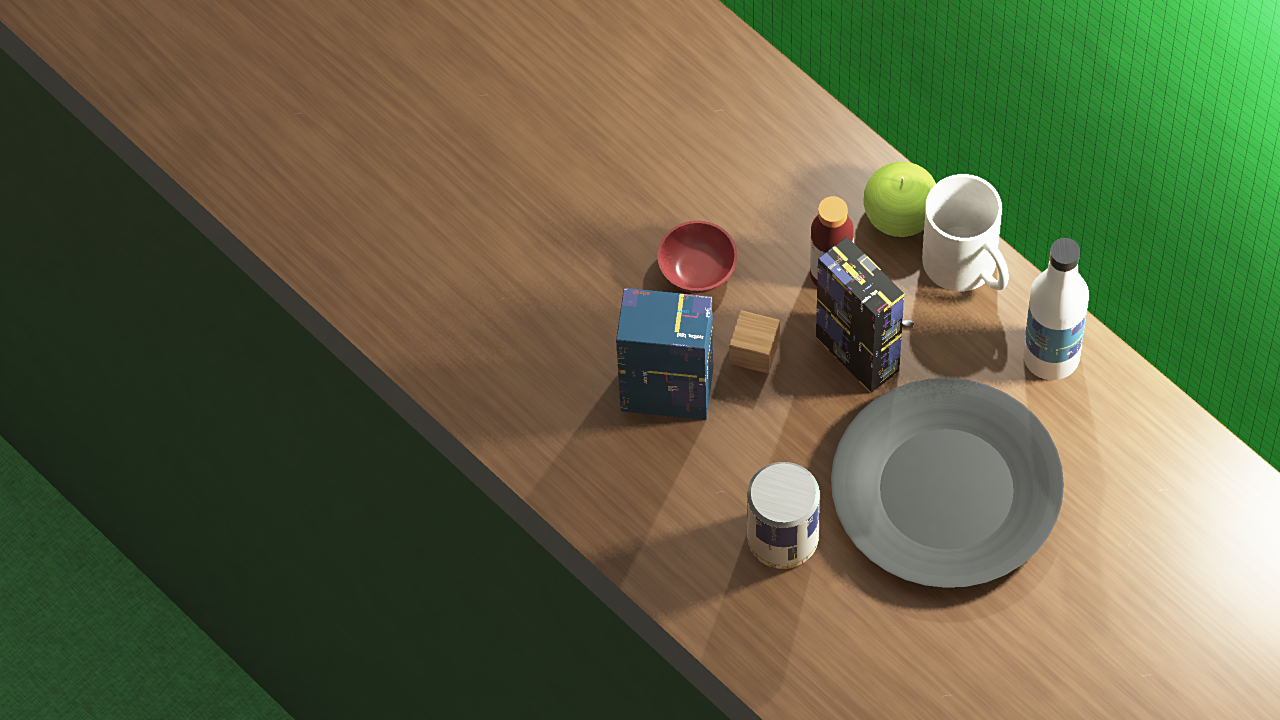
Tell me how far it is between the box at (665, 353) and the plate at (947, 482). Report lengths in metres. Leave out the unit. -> 0.33
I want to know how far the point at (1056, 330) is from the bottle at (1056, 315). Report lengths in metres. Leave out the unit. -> 0.03
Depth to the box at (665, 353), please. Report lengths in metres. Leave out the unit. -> 4.47
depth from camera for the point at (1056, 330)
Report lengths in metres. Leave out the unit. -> 4.51
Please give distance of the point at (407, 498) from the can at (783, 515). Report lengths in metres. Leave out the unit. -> 0.42
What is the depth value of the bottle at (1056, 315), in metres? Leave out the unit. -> 4.48
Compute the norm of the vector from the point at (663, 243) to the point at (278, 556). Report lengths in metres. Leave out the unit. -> 0.56
